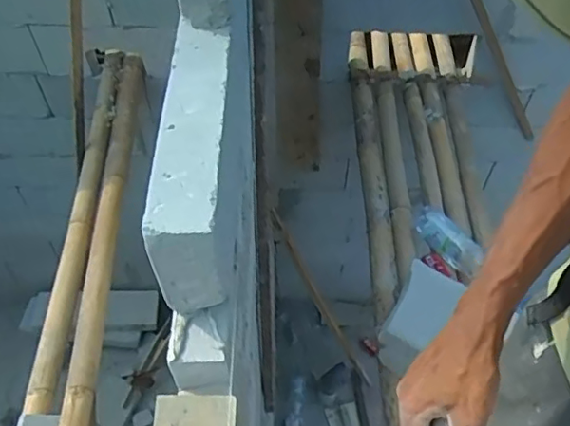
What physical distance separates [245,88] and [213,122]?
44.0cm

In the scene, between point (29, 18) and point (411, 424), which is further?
point (29, 18)

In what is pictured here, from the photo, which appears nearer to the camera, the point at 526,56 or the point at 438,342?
the point at 438,342

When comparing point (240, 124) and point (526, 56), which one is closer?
point (240, 124)

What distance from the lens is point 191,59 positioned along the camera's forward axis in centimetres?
77.0

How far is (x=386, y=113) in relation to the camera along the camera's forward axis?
6.107ft

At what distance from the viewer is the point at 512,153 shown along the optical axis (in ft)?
7.637

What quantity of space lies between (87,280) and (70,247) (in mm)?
118

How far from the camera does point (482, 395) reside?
0.476m

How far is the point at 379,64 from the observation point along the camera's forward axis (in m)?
2.030

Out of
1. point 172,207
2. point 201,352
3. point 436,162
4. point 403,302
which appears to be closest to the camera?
point 172,207

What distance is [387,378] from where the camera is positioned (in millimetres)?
1310

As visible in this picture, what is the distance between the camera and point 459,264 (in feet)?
4.920

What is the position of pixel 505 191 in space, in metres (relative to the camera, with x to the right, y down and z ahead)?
(0.912, -0.090, 2.319)

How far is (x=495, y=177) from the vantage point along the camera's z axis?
2341 mm

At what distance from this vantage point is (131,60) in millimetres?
2084

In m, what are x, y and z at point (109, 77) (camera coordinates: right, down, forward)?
(-0.616, -0.479, 2.040)

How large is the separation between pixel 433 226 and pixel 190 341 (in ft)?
3.056

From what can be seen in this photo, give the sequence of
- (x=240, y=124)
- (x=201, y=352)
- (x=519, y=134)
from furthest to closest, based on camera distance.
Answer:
(x=519, y=134) → (x=240, y=124) → (x=201, y=352)

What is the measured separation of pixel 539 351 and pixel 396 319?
0.638m

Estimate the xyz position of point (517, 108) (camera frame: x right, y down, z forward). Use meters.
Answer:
(0.891, -0.401, 2.144)

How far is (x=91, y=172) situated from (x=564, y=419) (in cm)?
143.4

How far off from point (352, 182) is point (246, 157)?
1.422m
